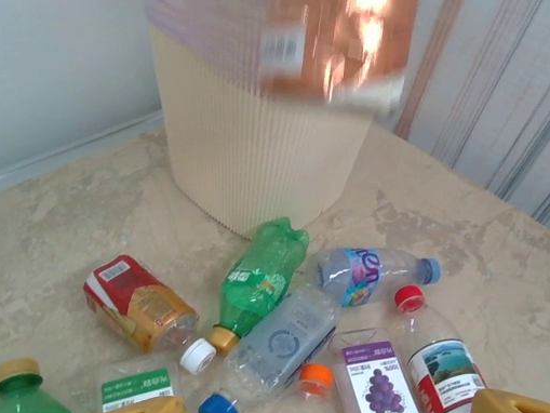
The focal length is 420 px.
Which way, rightward or leftward in the camera's view, must the red-label bottle @ (135, 303) be slid to knock into the orange cap @ (317, 375)? rightward
If the gripper was sweeping leftward in the camera view to line up with the green bottle @ (259, 272) and stopped now, which describes its error, overshot or stopped short? stopped short
If the green bottle @ (259, 272) started tipping sideways toward the red-label bottle @ (135, 303), which side of the green bottle @ (259, 272), right or left as the camera sees it, would need a brace? left
